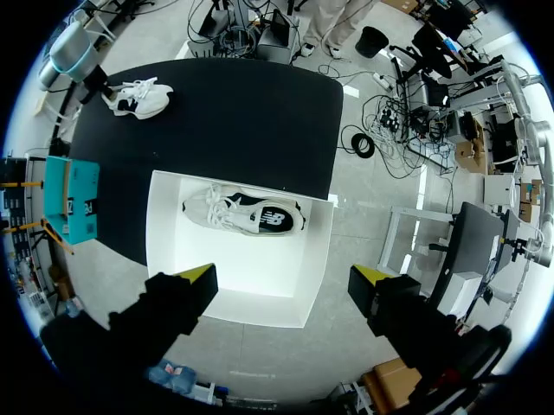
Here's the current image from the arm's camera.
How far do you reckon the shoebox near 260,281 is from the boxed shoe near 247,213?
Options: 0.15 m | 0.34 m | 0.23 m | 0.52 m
0.23 m
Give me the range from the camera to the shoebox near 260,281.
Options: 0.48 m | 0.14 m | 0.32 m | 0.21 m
0.48 m
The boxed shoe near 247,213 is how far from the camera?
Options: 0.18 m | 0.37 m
0.37 m
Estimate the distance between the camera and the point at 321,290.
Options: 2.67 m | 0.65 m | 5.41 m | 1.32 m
1.32 m
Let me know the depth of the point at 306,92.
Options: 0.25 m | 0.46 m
0.46 m
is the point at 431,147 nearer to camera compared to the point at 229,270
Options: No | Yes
No
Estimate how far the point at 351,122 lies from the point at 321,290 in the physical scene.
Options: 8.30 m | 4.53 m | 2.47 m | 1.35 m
1.35 m
